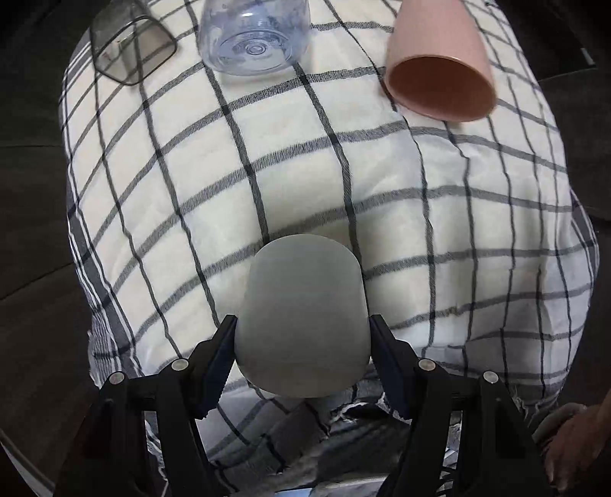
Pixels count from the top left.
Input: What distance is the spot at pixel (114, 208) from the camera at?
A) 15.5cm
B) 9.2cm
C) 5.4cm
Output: A)
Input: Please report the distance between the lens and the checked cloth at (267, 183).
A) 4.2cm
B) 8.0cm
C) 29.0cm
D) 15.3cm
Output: D)
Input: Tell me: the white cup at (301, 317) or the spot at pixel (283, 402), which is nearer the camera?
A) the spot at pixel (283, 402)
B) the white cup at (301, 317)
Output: B)
